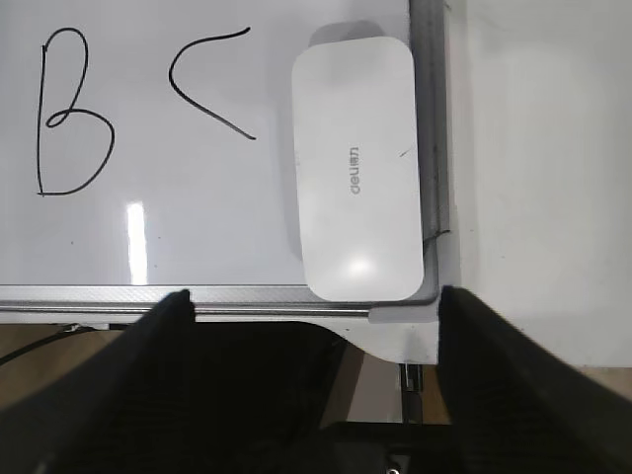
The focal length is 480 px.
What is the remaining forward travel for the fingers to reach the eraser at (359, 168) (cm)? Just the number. 12.8
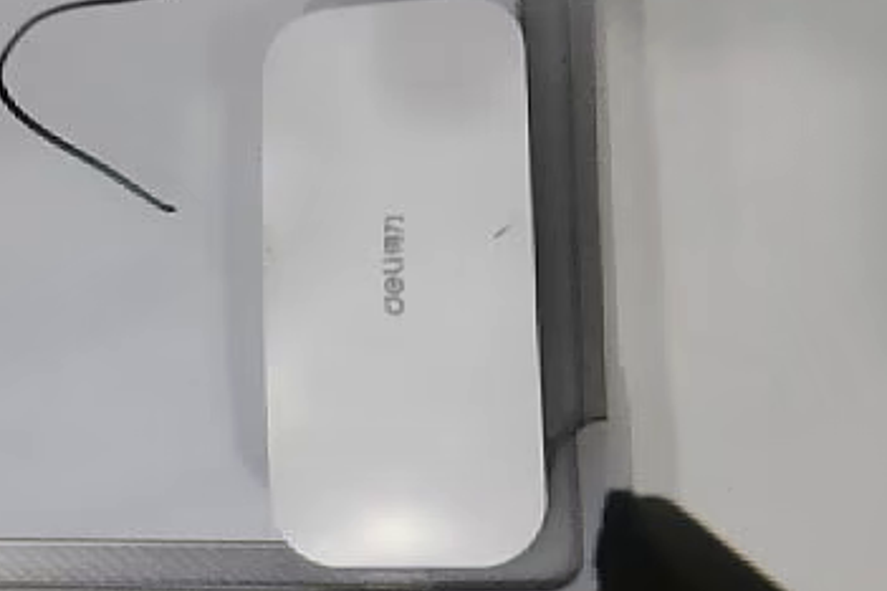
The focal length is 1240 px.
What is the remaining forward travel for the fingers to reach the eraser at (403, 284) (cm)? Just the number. 15.5
